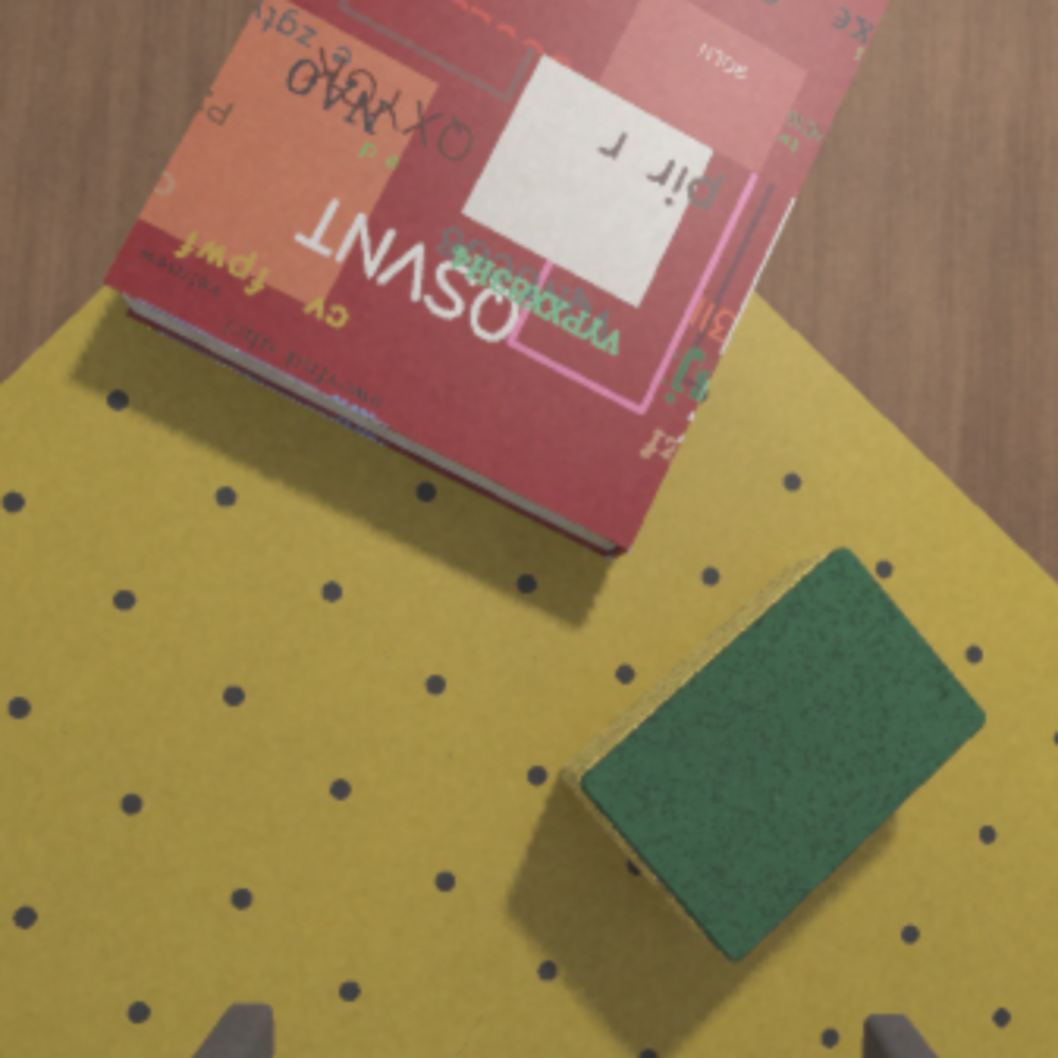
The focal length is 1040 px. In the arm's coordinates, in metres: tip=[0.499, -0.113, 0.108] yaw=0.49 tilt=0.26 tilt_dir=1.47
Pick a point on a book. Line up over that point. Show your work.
Book: pixel (519, 161)
Going straight down, the gripper lands at: (487, 874)
Gap right in the image ~ 0.002 m
Gap up in the image ~ 0.201 m
Image right, in the arm's axes = (cos(yaw), sin(yaw)) = (cos(0.49), sin(0.49)) = (0.882, 0.471)
Image up, in the arm's axes = (-sin(yaw), cos(yaw)) = (-0.471, 0.882)
Move = gap right * image right + gap up * image up = 0.002 * (0.882, 0.471) + 0.201 * (-0.471, 0.882) = (-0.093, 0.178) m
Goal = tip + move = (0.499, -0.113) + (-0.093, 0.178) = (0.406, 0.065) m
Distance to move = sqrt((-0.093)**2 + 0.178**2) = 0.201 m
Lined up to begin with (within 0.02 m)? 0.201 >= 0.02, so no
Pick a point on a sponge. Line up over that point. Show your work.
Sponge: pixel (773, 748)
Going straight down, the gripper lands at: (487, 874)
Gap right in the image ~ 0.072 m
Gap up in the image ~ 0.039 m
Image right, in the arm's axes = (cos(yaw), sin(yaw)) = (cos(0.49), sin(0.49)) = (0.882, 0.471)
Image up, in the arm's axes = (-sin(yaw), cos(yaw)) = (-0.471, 0.882)
Move = gap right * image right + gap up * image up = 0.072 * (0.882, 0.471) + 0.039 * (-0.471, 0.882) = (0.045, 0.068) m
Goal = tip + move = (0.499, -0.113) + (0.045, 0.068) = (0.544, -0.045) m
Distance to move = sqrt(0.045**2 + 0.068**2) = 0.082 m
Lined up to begin with (within 0.02 m)? 0.082 >= 0.02, so no
